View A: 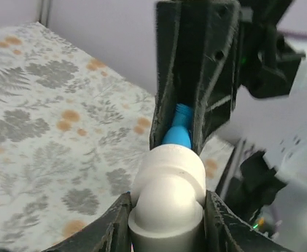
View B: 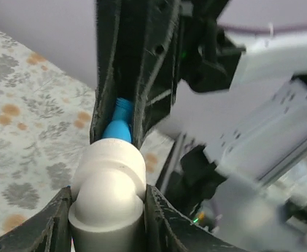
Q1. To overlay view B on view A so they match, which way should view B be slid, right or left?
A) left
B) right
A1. B

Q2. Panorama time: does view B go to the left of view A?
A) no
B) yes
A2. A

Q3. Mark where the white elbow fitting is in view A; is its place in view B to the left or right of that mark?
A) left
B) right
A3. A

